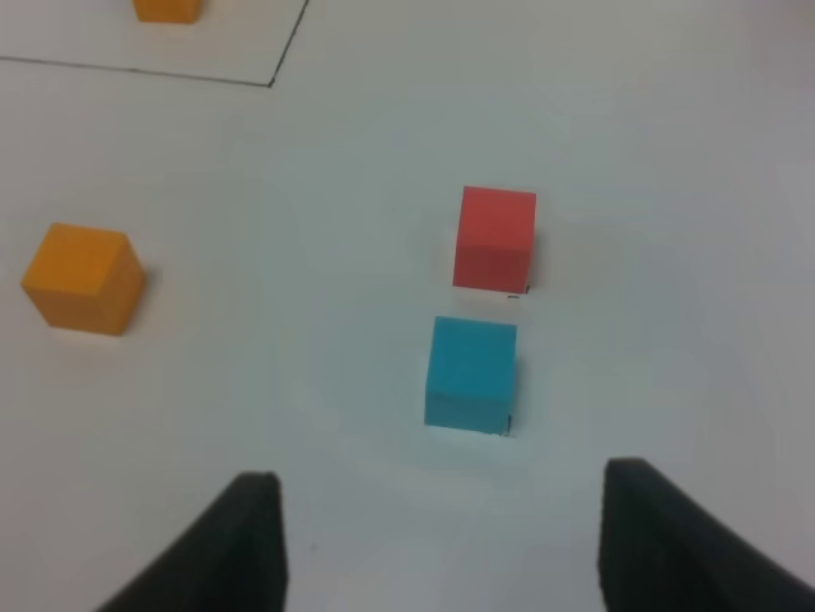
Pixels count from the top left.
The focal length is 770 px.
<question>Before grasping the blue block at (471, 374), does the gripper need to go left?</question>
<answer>Nope.</answer>
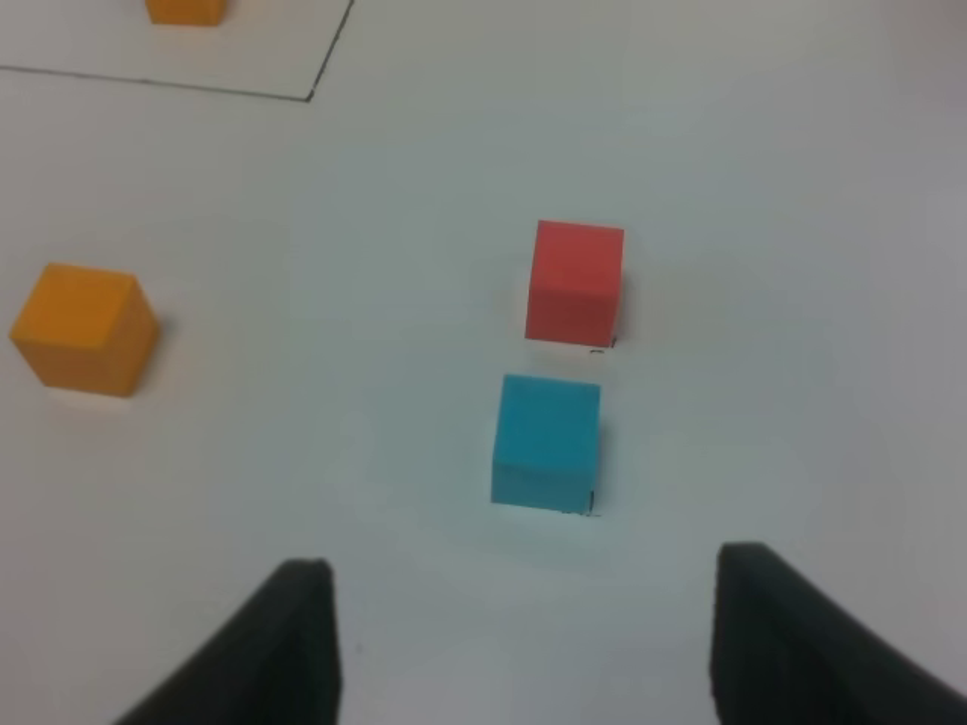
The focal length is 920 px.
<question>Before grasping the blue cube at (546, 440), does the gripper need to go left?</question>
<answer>Nope.</answer>
